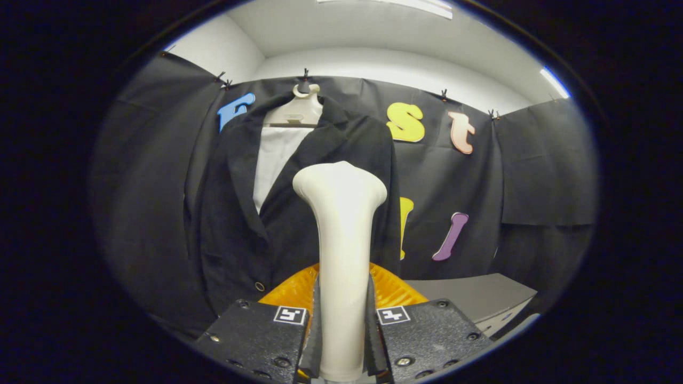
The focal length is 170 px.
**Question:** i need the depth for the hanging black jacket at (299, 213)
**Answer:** approximately 26.2 cm

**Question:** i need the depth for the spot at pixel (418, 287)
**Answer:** approximately 40.2 cm

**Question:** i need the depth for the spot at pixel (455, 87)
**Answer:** approximately 79.4 cm

